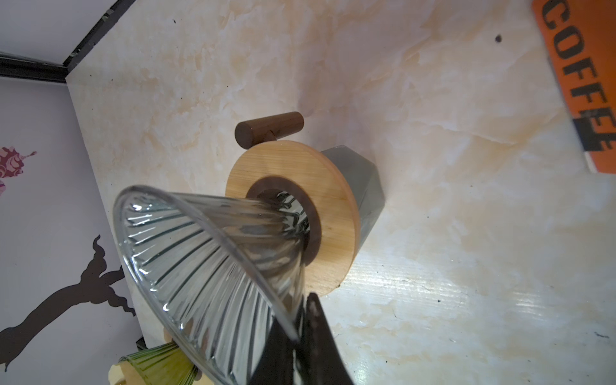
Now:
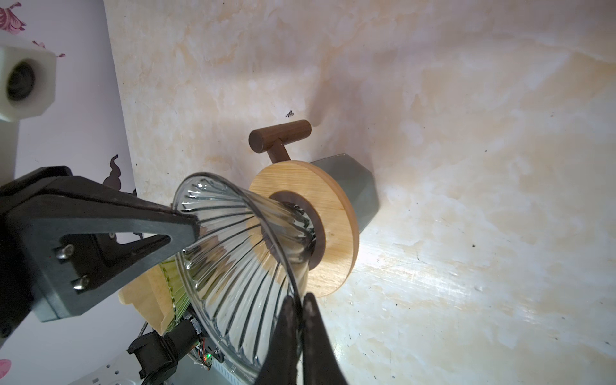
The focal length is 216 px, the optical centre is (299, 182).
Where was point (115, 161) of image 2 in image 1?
[97, 242]
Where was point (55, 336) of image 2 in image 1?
out of view
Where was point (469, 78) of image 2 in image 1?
[401, 156]
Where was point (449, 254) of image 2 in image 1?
[421, 309]
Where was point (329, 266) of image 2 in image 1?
moved
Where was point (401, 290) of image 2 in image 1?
[389, 347]
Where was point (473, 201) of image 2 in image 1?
[430, 260]
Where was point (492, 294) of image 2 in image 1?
[468, 344]
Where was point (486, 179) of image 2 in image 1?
[435, 240]
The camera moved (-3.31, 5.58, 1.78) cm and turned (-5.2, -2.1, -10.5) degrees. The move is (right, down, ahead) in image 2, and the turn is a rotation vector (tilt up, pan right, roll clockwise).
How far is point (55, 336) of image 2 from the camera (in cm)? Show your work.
In image 1: out of view, so can't triangulate
Estimated depth ≈ 55.8 cm
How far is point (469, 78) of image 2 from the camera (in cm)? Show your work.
In image 1: (401, 156)
Lens distortion: small
Corrected for the turn = (401, 156) rotated by (5.2, 2.1, 10.5) degrees = (417, 156)
Parallax in y = 156 − 78 = 78 px
Pixels from centre = 156 − 182 = -26 px
Depth = (focal length × move down − pixels from centre × move ahead) / parallax = (216 × 5.58 − (-26) × 1.78) / 78 = (1205.28 − (-46.28)) / 78 = 1251.56 / 78 = 16.0 cm
